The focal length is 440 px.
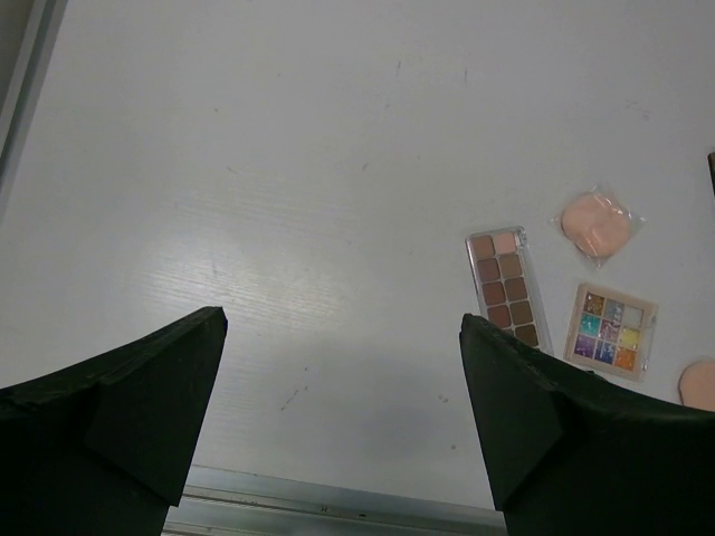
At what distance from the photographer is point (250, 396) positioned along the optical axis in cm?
35.7

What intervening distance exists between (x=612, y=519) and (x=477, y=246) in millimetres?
335

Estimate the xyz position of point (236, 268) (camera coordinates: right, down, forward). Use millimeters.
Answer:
(-102, -3, 370)

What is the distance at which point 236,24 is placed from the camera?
1.315ft

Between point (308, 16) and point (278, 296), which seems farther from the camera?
point (308, 16)

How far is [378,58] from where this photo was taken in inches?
16.05

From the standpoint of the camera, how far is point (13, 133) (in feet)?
1.23

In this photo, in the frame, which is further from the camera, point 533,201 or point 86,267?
point 533,201

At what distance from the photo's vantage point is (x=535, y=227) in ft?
1.30

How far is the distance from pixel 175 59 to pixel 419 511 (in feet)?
1.46

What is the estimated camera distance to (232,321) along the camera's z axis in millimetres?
364

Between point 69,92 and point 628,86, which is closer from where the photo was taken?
point 69,92

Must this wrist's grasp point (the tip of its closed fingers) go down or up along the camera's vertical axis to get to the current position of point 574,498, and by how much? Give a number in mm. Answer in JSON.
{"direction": "down", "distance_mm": 21}

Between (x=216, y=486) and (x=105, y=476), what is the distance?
306 mm

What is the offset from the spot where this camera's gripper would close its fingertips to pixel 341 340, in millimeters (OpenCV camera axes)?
(-8, 40, 219)

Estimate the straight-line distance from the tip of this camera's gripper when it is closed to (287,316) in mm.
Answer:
225

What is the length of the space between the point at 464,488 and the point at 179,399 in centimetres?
31.7

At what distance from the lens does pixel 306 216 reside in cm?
38.1

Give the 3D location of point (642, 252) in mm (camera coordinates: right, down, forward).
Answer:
(264, -18, 403)

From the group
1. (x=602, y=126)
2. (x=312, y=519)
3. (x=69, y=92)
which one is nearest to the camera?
(x=312, y=519)

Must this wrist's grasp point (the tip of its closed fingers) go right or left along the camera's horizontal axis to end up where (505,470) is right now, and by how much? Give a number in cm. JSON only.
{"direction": "right", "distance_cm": 4.1}

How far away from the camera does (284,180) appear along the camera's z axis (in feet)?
1.26

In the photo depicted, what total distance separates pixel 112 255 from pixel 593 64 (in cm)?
48.0

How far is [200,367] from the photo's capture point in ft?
0.42

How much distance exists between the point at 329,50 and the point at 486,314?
28.0 centimetres

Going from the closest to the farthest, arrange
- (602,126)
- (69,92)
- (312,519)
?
(312,519) → (69,92) → (602,126)

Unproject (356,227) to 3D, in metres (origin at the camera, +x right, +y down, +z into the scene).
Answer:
(-0.001, -0.039, 0.383)
